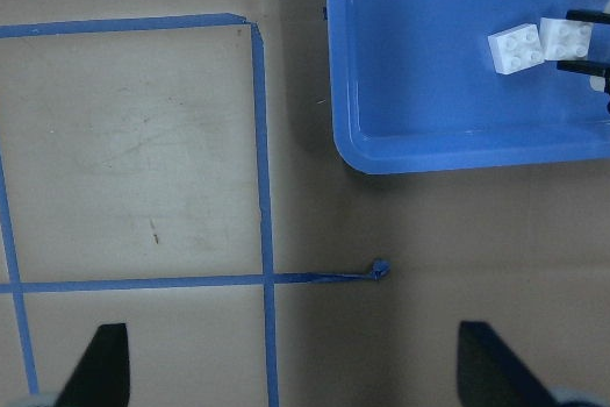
Q1. What's the horizontal offset of the block seen at <515, 45> from the tool tip in this view?
a) 193 millimeters left
b) 193 millimeters right
A1. b

Q2. In the gripper's own coordinates, how far up or down is the block seen at <515, 45> from its approach axis?
a) 97 millimeters up
b) 97 millimeters down
A2. a

Q3. How far must the jaws travel forward to reach the level of the block seen at <515, 45>?
a) 188 millimeters
b) 283 millimeters
A3. b

